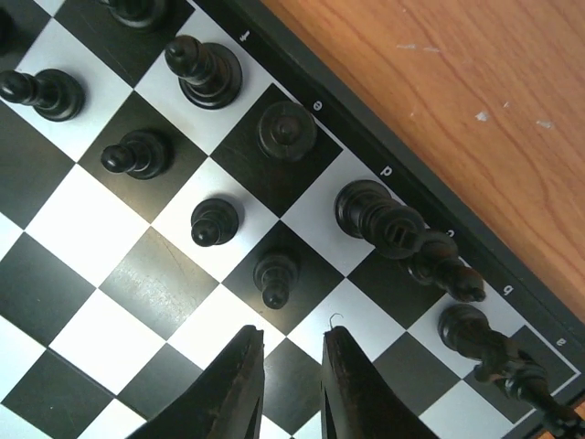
Q1. if the hand moves 1.4 centimetres straight ahead, does it still fall short of the board at (119, 310)
A1. yes

Q2. if the hand moves 1.7 centimetres straight ahead, does it still fall short of the black pawn at (207, 69)
A2. yes

Q3. Do I correct left or right to get aligned with the board at (119, 310)?
A3. Left.

Q4. Is the gripper pointing at the black pawn at (207, 69) tightly enough, meaning within 5 centimetres?
A4. no

